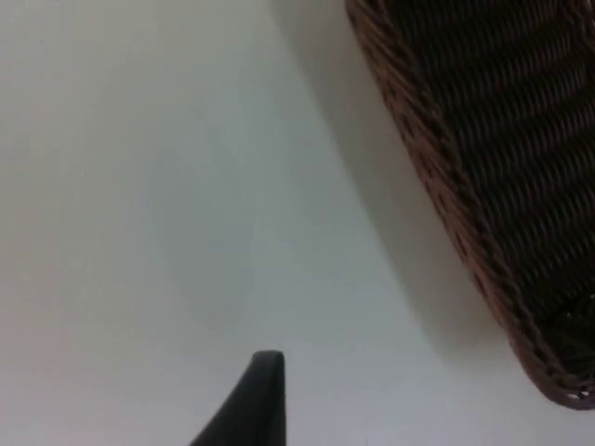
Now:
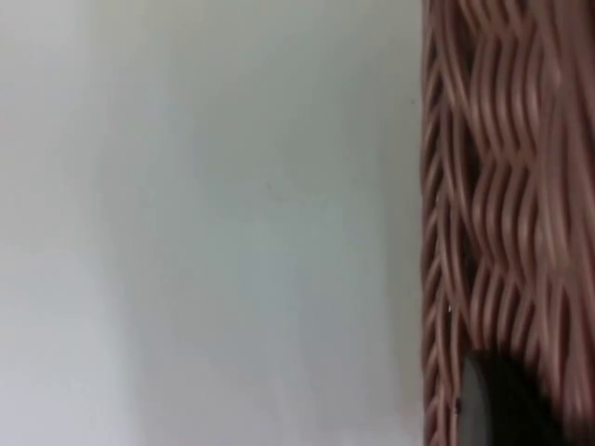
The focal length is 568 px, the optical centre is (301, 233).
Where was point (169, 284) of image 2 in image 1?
[342, 197]
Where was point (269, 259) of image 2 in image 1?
[401, 183]
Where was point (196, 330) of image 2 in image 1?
[361, 226]
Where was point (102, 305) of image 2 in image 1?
[306, 209]
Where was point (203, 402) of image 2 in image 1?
[370, 274]
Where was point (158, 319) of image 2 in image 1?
[338, 218]
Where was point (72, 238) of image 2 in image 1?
[287, 170]
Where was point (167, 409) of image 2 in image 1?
[349, 276]
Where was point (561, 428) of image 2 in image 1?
on the gripper
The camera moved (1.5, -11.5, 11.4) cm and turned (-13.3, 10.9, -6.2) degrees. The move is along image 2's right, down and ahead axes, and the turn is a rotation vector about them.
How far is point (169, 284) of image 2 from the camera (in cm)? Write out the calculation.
In image 1: (342, 197)
Lens distortion: small
Corrected for the turn = (342, 197) rotated by (13.3, -10.9, 6.2) degrees = (244, 59)
Parallax in y = 59 - 284 = -225 px
Pixels from centre = 59 - 233 = -174 px
Depth = (focal length · move down - pixels from centre · move ahead) / parallax = (568 · (-11.5) - (-174) · 11.4) / (-225) = (-6532 - (-1983.6)) / (-225) = -4548.4 / (-225) = 20.2 cm
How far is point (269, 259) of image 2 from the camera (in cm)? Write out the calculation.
In image 1: (401, 183)
Lens distortion: small
Corrected for the turn = (401, 183) rotated by (13.3, -10.9, 6.2) degrees = (306, 52)
Parallax in y = 52 - 259 = -207 px
Pixels from centre = 52 - 233 = -181 px
Depth = (focal length · move down - pixels from centre · move ahead) / parallax = (568 · (-11.5) - (-181) · 11.4) / (-207) = (-6532 - (-2063.4)) / (-207) = -4468.6 / (-207) = 21.6 cm
